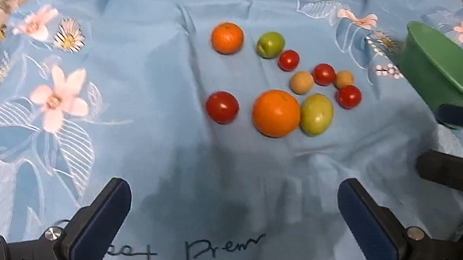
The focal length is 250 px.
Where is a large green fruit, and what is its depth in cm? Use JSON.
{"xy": [316, 112], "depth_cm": 23.0}
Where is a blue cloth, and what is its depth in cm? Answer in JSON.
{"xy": [235, 242], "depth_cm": 15.6}
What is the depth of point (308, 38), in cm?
36.3
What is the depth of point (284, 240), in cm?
16.0
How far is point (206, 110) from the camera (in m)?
0.229
